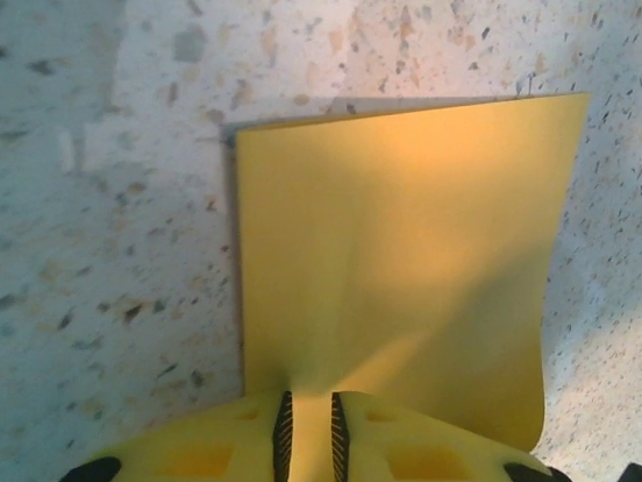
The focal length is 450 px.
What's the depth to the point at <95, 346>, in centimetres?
6.7cm
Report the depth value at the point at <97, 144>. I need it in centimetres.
5.7cm
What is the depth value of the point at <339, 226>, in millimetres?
83mm
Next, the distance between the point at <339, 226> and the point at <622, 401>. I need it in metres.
0.224m
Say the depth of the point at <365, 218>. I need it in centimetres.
8.6cm
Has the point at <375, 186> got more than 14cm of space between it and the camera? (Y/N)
N
